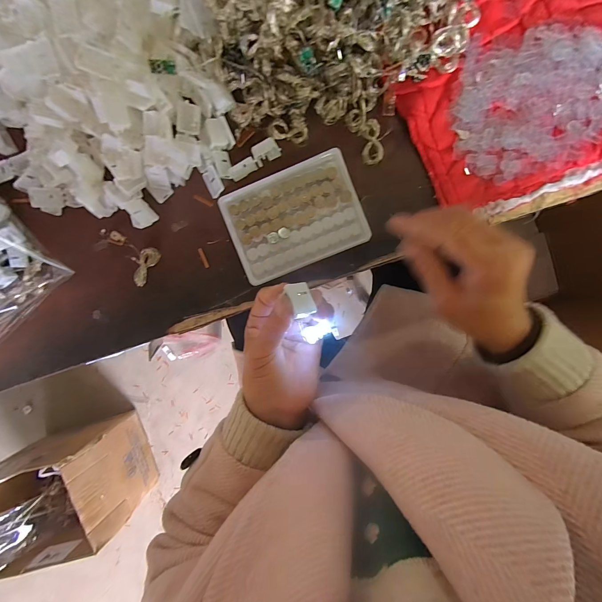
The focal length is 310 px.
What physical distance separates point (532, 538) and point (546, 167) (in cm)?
31.6

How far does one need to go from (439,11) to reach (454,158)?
0.439 feet

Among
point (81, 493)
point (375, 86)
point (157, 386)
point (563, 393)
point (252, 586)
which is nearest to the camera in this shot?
point (252, 586)

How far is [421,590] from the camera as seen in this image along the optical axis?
0.17 metres

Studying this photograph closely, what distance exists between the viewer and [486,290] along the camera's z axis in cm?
22.5

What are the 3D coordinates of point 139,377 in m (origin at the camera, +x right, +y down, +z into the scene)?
(-0.572, 0.272, 1.103)

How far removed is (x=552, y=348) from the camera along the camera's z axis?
0.25 m

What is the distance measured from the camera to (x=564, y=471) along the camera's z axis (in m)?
0.18

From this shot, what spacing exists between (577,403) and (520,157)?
0.23 metres

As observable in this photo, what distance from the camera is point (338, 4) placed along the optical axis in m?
0.25

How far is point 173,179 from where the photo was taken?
0.32 meters

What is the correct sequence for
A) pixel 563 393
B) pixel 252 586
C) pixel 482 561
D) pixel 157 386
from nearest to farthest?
pixel 482 561 → pixel 252 586 → pixel 563 393 → pixel 157 386

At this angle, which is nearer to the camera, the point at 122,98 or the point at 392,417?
the point at 392,417

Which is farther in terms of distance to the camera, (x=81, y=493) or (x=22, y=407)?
(x=22, y=407)

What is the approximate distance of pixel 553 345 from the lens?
250 mm

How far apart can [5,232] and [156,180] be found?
17.3cm

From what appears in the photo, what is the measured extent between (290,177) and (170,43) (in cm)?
15.1

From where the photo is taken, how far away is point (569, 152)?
29.7 cm

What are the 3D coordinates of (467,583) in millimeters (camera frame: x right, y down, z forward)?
(76, 129, 142)

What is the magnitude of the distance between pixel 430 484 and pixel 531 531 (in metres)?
0.05

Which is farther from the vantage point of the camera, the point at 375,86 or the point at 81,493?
the point at 81,493

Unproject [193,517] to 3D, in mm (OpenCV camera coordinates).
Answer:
(-102, 206, 296)

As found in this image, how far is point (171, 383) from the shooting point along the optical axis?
1.10 metres
